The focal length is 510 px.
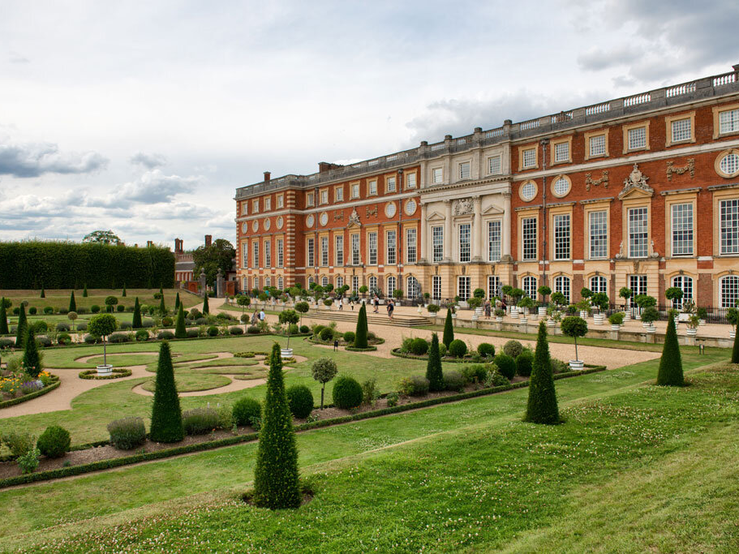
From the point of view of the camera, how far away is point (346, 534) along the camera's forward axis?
6.35m

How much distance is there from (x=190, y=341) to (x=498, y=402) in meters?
19.4

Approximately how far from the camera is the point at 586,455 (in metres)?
8.98

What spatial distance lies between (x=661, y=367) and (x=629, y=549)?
977cm

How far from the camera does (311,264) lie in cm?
5757

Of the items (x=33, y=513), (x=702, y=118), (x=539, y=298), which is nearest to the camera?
(x=33, y=513)

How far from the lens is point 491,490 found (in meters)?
7.63

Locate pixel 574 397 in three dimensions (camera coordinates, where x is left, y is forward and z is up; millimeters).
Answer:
(-5671, 14289, -3320)

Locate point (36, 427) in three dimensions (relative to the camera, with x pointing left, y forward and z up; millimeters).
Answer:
(7638, 11615, -3464)

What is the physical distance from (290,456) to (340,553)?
1.42 metres

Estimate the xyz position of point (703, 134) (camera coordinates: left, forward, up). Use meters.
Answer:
(-19.07, 29.64, 8.15)

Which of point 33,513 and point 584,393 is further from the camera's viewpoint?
point 584,393

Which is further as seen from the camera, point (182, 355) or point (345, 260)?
point (345, 260)

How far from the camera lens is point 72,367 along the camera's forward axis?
1962 cm

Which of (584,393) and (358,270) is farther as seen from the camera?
(358,270)

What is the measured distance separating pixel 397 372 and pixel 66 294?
44446mm

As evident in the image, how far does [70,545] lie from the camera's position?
19.4 feet

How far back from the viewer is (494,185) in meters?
39.7

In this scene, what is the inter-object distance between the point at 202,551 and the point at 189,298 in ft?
171

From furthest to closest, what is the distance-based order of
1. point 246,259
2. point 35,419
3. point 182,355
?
point 246,259, point 182,355, point 35,419

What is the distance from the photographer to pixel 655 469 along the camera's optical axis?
8.19 m

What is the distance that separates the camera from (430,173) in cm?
4449

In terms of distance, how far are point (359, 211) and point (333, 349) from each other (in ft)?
93.9
